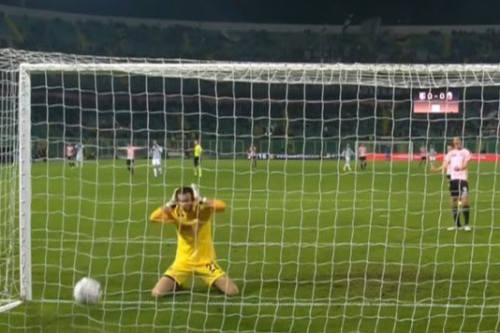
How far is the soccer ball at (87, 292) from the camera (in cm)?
756.2
